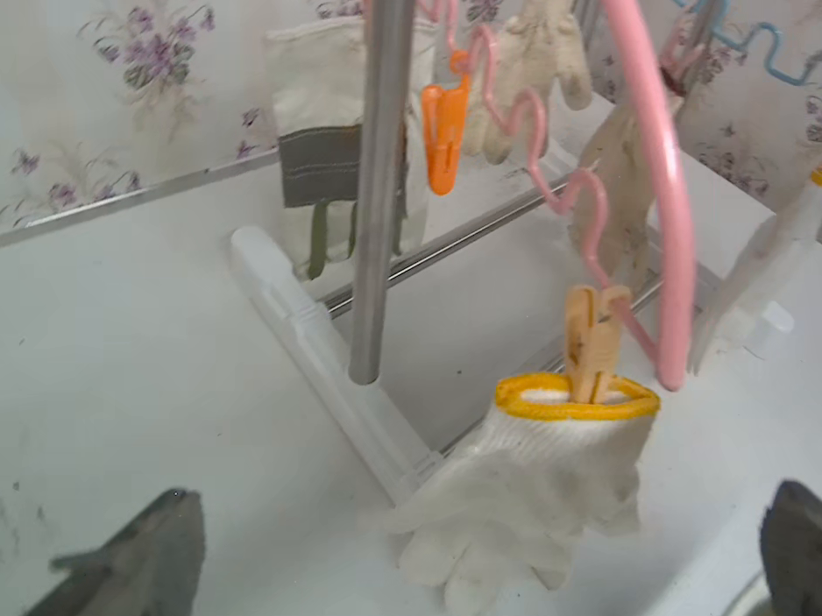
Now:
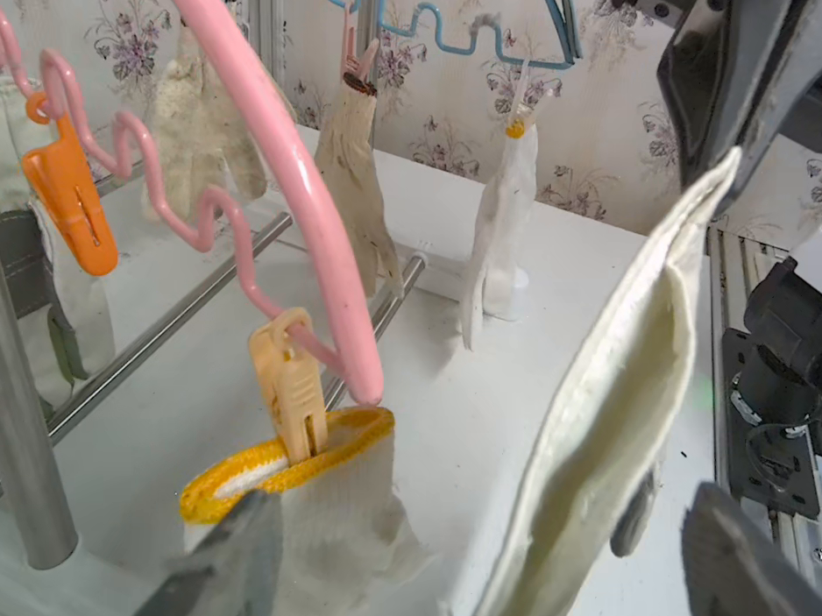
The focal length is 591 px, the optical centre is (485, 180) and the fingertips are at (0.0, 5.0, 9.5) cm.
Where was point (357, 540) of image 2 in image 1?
[597, 484]
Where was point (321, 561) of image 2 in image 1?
[564, 485]
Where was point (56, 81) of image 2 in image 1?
[479, 47]
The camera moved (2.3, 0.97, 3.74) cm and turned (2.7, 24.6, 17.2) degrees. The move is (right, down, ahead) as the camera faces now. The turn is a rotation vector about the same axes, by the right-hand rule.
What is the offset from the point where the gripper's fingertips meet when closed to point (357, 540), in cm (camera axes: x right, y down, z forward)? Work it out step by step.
In image 1: (597, 484)
Lens distortion: small, but non-square pixels can throw off triangulation
Depth ~ 23.4 cm
Right of the camera ~ -5.1 cm
Down from the camera ~ 13.4 cm
Offset = (right, down, depth) - fingertips = (-5.1, 13.4, 23.4) - (0.0, 5.0, 9.5) = (-5.1, 8.4, 13.9) cm
Is that point where the fingertips would close? no
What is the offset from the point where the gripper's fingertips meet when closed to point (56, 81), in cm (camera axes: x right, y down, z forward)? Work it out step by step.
In image 1: (479, 47)
Lens distortion: small
Corrected for the turn = (479, 47) rotated by (-2.7, -24.6, -17.2) degrees = (171, 112)
Parallax in x = 171 - 56 = 115 px
Pixels from centre = 171 - 485 = -314 px
Depth = (focal length * move right - pixels from centre * move ahead) / parallax = (591 * 2.3 - (-314) * 3.74) / 115 = (1359.3 - (-1174.36)) / 115 = 2533.66 / 115 = 22.0 cm
Right of the camera ~ -16.0 cm
Down from the camera ~ -3.4 cm
Offset = (right, down, depth) - fingertips = (-16.0, -3.4, 22.0) - (0.0, 5.0, 9.5) = (-16.0, -8.4, 12.5) cm
Is that point where the fingertips would close? no
